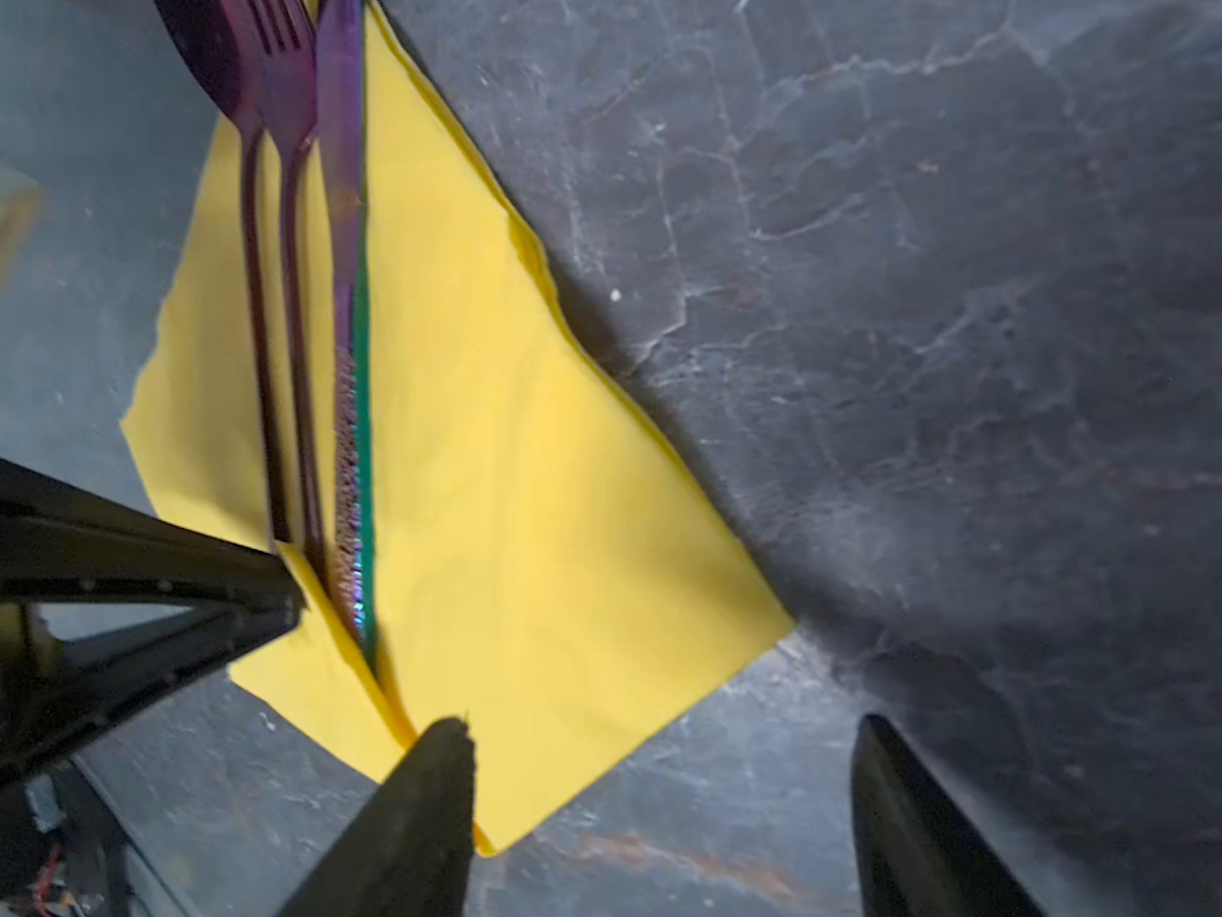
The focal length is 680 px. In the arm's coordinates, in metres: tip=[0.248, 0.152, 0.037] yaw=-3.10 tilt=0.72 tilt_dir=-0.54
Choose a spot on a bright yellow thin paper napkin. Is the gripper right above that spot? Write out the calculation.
Bright yellow thin paper napkin: pixel (538, 472)
Going straight down, the gripper lands at: (747, 680)
Gap right in the picture ≈ -0.045 m
Gap up in the picture ≈ 0.029 m
Picture right, in the arm's axes = (cos(yaw), sin(yaw)) = (cos(-3.10), sin(-3.10)) = (-0.999, -0.042)
Picture up, in the arm's axes = (-sin(yaw), cos(yaw)) = (0.042, -0.999)
Move = gap right × picture right + gap up × picture up = -0.045 × (-0.999, -0.042) + 0.029 × (0.042, -0.999) = (0.046, -0.027) m
Goal = tip + move = (0.248, 0.152) + (0.046, -0.027) = (0.294, 0.125) m
Length of the move = √(0.046² + (-0.027)²) = 0.053 m
Lined up (within 0.02 m)? 0.053 ≥ 0.02, so no
